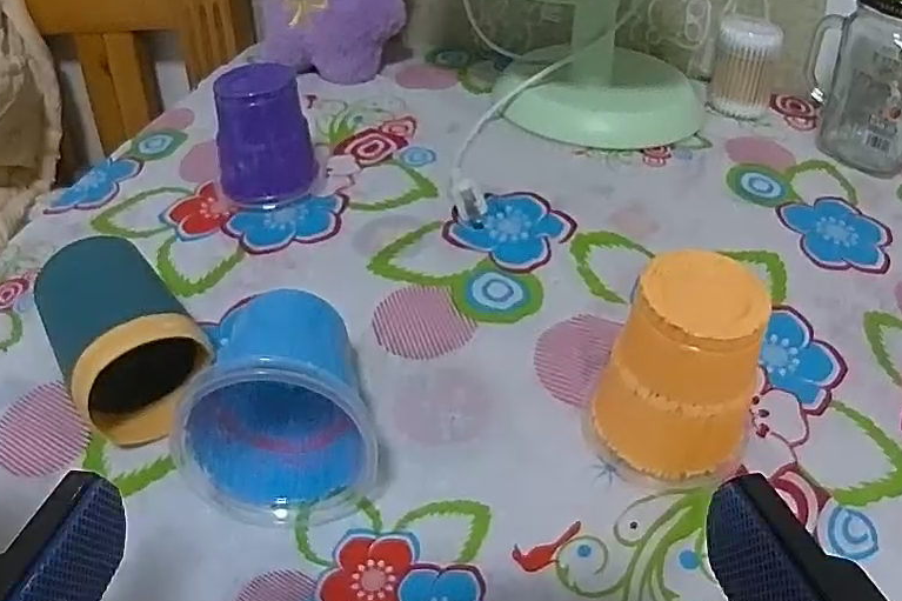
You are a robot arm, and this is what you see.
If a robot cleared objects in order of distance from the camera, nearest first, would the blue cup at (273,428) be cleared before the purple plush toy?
yes
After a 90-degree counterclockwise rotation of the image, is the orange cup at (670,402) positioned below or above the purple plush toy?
above
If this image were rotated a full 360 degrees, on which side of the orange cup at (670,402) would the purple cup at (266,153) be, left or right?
left
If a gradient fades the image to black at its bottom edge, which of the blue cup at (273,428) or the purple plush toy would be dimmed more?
the blue cup
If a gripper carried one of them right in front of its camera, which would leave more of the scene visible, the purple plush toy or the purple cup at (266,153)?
the purple cup
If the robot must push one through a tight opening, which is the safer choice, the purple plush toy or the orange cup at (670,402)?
the orange cup
